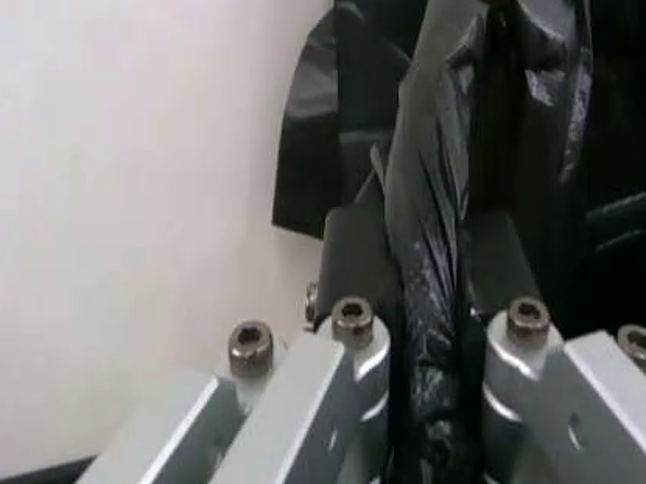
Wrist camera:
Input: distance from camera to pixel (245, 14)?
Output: Roughly 33 cm from the viewpoint.
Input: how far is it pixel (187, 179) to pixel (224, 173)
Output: Best guess: 3 cm.
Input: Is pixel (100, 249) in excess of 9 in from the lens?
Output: yes
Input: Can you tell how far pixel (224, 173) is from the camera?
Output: I'd estimate 37 cm.
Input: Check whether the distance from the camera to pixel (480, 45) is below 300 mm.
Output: yes
